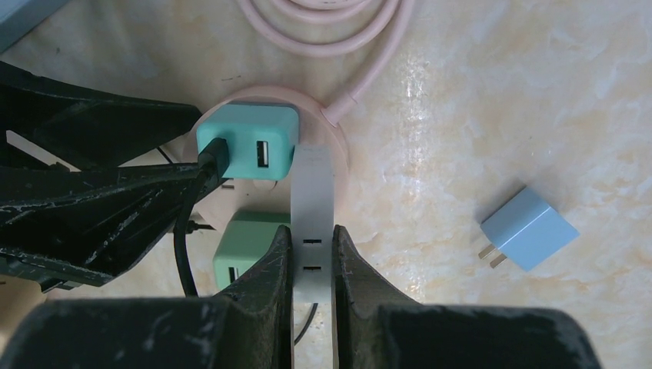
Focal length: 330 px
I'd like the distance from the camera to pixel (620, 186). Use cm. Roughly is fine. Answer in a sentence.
The distance from the camera to pixel (620, 186) is 22 centimeters.
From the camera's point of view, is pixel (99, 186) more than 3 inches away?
yes
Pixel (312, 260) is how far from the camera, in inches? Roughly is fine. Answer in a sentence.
Seen from the camera, pixel (312, 260) lies at a depth of 5 inches.
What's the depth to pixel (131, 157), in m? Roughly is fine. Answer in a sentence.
Pixel (131, 157) appears at a camera distance of 0.20 meters.
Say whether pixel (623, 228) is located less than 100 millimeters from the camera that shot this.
no
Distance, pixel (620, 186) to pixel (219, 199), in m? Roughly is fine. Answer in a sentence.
Between pixel (620, 186) and pixel (219, 199), the distance is 0.27 meters.
